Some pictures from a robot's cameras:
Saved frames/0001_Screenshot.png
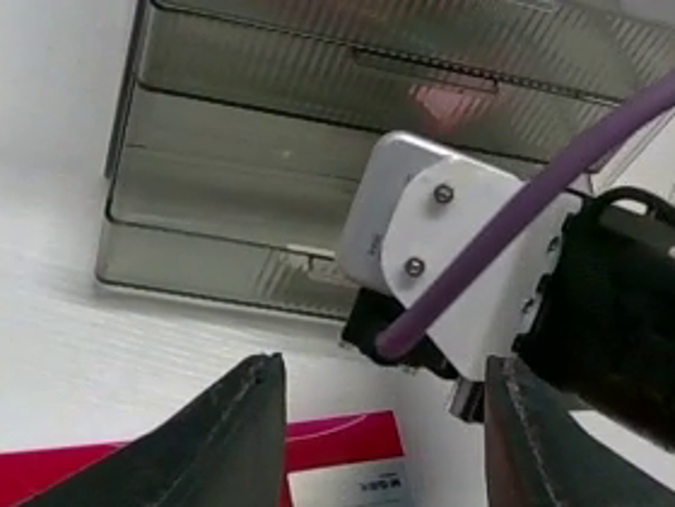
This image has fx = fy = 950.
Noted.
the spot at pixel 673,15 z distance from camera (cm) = 41.6
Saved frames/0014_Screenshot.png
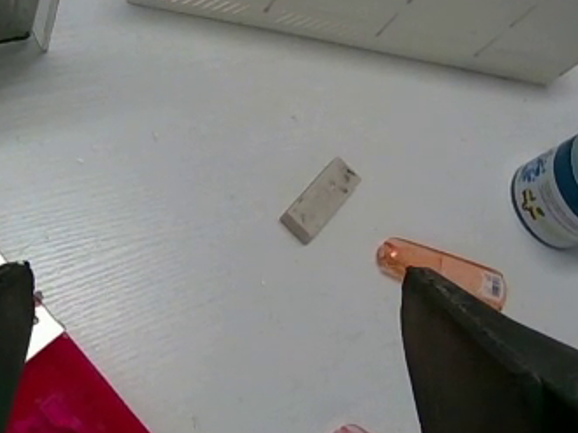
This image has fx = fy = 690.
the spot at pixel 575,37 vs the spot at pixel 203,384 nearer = spot at pixel 203,384
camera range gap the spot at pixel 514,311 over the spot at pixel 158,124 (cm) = 6.5
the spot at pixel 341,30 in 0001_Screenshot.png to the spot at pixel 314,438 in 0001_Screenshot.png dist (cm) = 17.5
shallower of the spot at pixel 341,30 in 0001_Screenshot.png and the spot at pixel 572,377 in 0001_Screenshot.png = spot at pixel 572,377 in 0001_Screenshot.png
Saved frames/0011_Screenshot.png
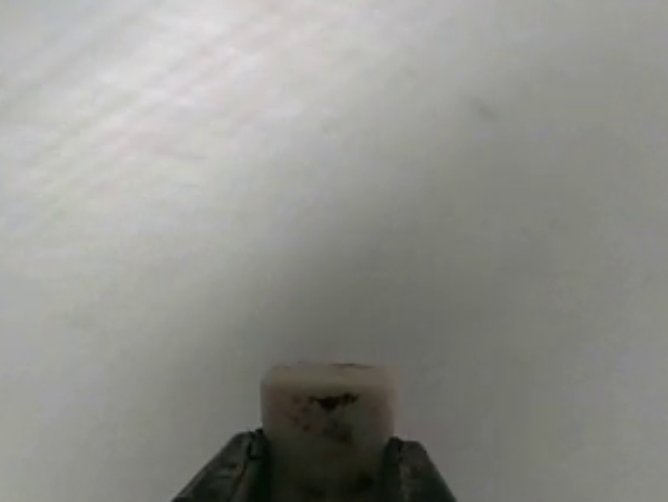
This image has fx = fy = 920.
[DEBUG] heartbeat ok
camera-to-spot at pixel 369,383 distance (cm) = 14.3
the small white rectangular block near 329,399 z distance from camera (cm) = 14.2
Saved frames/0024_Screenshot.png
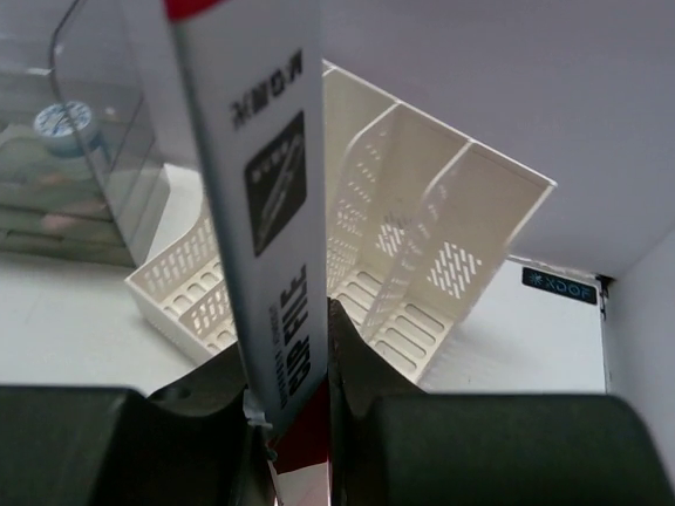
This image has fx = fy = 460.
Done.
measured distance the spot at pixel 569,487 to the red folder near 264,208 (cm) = 4.3
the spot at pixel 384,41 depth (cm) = 50.7
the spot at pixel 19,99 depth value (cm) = 42.7
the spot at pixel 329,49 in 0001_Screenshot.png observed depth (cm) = 41.2
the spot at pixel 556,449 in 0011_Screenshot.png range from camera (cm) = 19.3
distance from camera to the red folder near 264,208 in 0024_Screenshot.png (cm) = 5.8
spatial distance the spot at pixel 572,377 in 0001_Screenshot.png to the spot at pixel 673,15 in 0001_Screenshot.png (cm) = 20.7
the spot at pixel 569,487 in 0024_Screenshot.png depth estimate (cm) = 3.0
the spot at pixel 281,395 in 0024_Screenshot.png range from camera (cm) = 8.3
